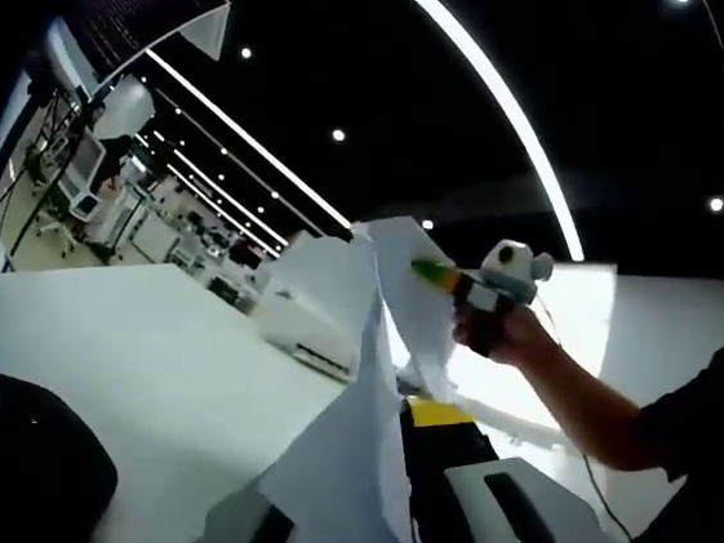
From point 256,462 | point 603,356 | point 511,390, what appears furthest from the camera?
point 511,390

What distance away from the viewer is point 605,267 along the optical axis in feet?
7.073

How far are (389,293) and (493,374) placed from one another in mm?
2914

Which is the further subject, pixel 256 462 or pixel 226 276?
pixel 226 276

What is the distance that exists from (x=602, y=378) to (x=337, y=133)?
3672 mm

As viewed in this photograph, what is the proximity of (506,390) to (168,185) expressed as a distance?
24.497 ft

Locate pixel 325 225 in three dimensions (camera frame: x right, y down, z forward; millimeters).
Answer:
(-788, -996, 5796)

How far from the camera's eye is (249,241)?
608.8cm

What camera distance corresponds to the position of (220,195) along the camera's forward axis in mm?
5804

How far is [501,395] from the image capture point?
2.353 meters

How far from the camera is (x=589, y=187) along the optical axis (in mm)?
1787

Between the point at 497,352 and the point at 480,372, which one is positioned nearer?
the point at 497,352

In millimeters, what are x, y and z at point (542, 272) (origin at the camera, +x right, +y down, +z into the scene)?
(229, 2, 292)

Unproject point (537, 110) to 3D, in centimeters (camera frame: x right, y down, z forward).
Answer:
(135.3, -130.5, 154.7)

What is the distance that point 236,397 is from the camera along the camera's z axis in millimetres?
254

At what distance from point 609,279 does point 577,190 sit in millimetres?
1112

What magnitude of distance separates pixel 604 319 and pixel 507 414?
1.410 meters

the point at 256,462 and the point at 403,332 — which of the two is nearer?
the point at 256,462

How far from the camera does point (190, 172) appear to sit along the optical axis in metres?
5.380

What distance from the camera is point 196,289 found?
30.59 inches

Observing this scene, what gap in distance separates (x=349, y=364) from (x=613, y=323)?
264.8 cm

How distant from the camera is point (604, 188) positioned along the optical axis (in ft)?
5.472

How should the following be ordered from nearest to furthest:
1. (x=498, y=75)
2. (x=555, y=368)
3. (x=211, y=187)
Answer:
(x=555, y=368) < (x=498, y=75) < (x=211, y=187)
